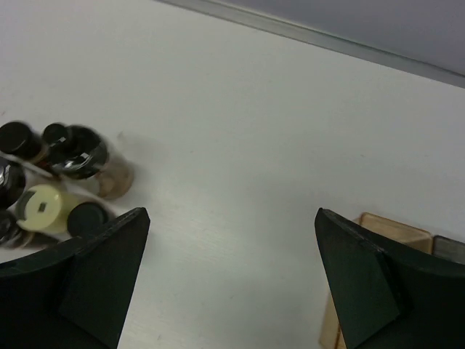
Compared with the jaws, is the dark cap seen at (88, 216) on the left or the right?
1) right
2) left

2)

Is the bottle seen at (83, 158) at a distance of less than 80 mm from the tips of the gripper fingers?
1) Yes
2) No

2)

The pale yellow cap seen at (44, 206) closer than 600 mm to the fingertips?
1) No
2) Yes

2)

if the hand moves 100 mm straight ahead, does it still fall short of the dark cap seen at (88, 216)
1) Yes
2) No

2)

